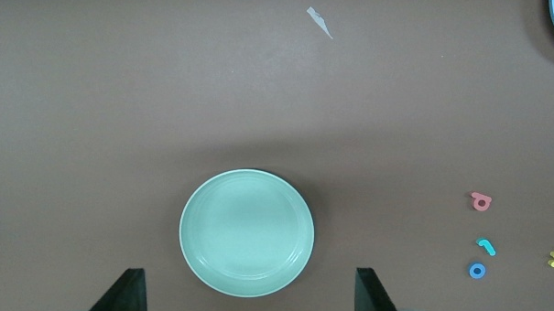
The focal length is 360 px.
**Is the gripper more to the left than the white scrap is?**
Yes.

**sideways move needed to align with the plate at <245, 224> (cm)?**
Left by 3.3cm.

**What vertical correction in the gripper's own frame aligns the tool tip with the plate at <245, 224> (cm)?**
Down by 9.6cm.

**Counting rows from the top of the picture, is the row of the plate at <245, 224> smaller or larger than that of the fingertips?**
Smaller.

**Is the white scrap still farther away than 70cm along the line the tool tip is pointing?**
No.

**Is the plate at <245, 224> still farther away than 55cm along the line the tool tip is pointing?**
No.

